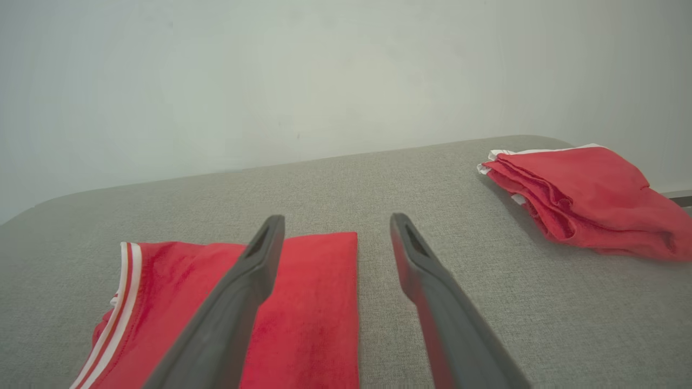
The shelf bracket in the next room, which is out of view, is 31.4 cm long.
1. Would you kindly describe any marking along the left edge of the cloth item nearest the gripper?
It has white stripes running along its left edge.
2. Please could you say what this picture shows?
Two red cloth items with white trim lie on a grey surface in front of a pale wall, with two dark gripper fingers in the foreground.
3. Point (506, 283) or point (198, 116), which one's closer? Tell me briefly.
From the camera's viewpoint, the closer of point (198, 116) and point (506, 283) is point (506, 283).
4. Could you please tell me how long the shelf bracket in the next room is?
31.4 cm
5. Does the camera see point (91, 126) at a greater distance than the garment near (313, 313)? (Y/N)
Y.
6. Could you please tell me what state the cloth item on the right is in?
Folded up
